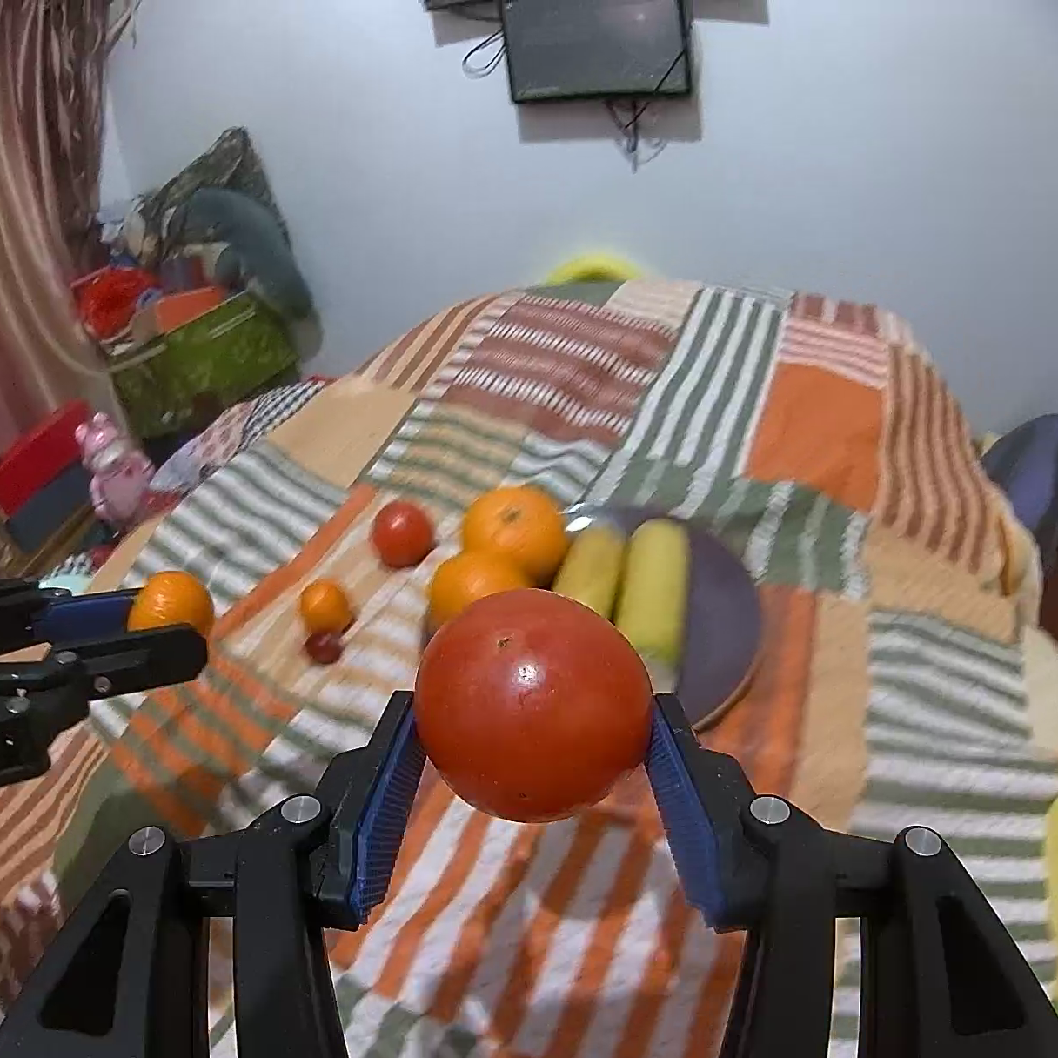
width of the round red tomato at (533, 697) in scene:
45 millimeters
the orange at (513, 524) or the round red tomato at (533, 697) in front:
The round red tomato
